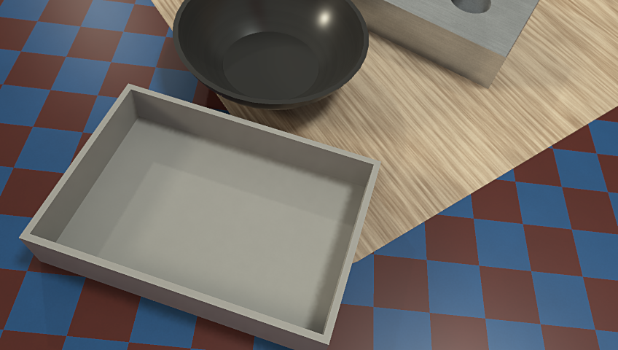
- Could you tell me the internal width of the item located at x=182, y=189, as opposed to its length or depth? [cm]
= 9.1
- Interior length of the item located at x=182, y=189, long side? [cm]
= 13.5
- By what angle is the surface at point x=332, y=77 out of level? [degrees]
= 46
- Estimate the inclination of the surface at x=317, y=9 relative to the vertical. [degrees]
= 37
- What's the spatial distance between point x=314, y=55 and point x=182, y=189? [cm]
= 12.6
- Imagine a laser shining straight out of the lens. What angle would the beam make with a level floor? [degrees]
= 57
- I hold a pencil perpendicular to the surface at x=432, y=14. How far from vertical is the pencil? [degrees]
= 0
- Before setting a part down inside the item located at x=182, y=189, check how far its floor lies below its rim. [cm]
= 2.3
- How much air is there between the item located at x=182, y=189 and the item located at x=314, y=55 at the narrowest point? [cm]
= 0.9
